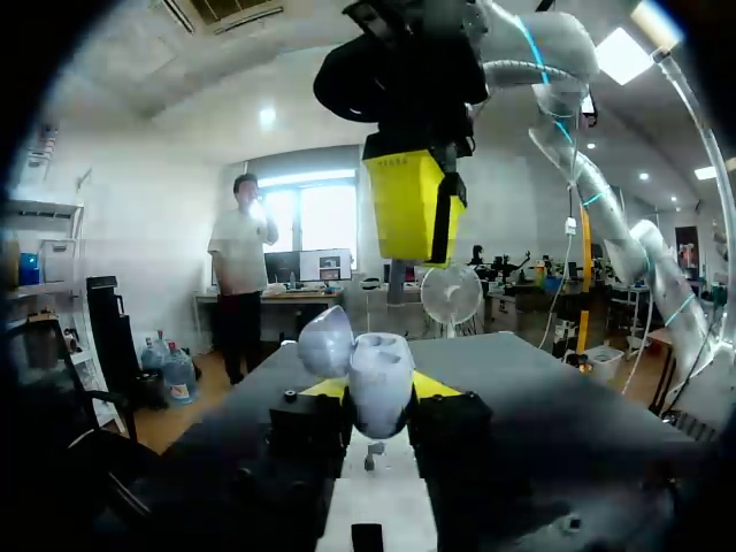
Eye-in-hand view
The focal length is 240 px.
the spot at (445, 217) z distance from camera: 11cm
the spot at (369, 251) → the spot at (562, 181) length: 295cm
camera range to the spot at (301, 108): 189cm
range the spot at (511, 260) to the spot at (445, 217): 305cm
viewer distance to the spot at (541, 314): 135cm
